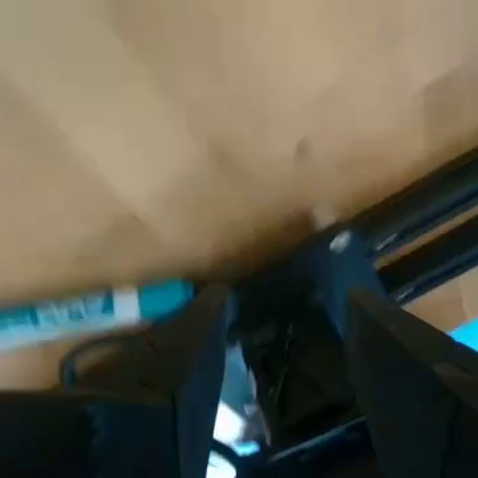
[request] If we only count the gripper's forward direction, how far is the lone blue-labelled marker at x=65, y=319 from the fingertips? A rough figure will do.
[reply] 9cm
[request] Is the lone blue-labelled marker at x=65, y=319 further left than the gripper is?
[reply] yes
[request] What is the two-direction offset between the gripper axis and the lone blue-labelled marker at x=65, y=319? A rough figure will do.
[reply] 10cm left, then 6cm down
